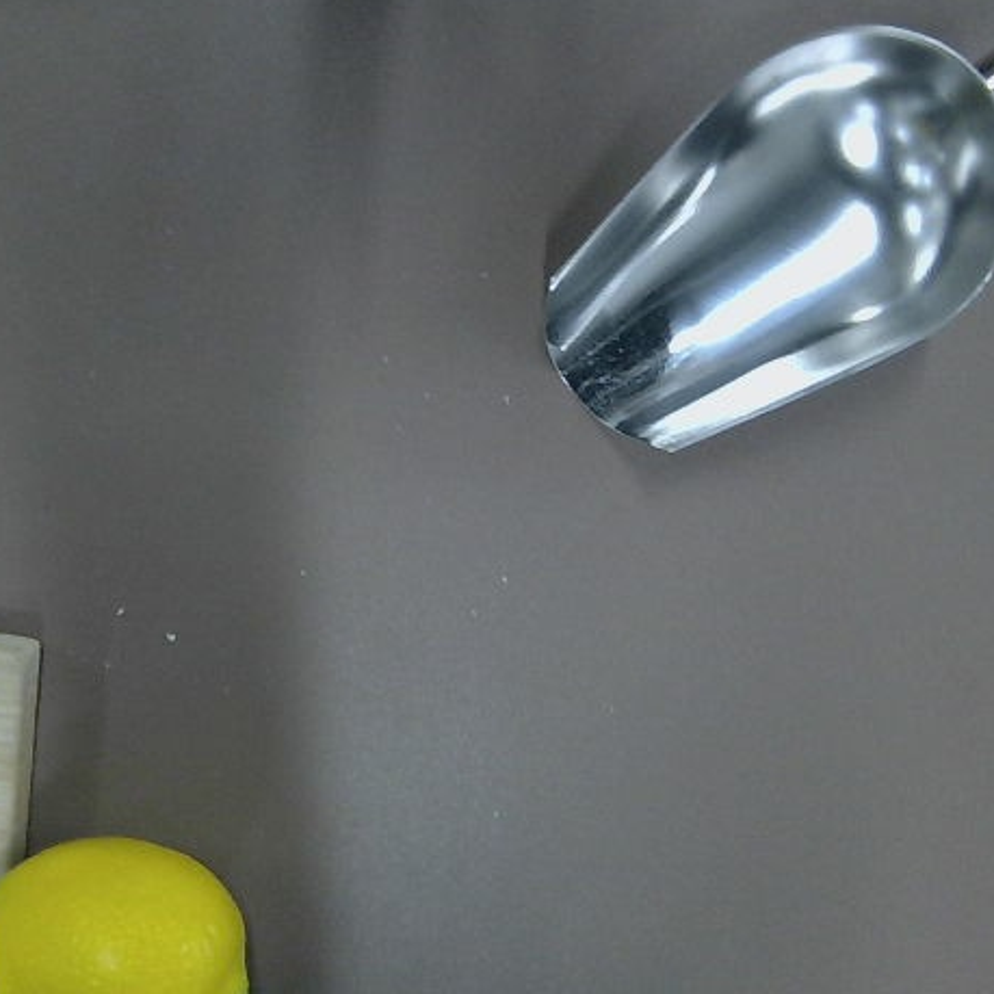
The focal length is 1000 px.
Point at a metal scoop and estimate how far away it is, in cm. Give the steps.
Pixel: (782, 224)
Endpoints: (793, 45), (936, 330)
Span in the image = √((936 − 793)² + (330 − 45)²) = 319 px
Real span ≈ 9.7 cm
Distance = focal length × real span / span in the image = 1000 × 9.7 / 319 = 30.4 cm
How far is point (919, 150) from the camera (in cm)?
30.7
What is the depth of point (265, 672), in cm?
35.3
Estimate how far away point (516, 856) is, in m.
0.364
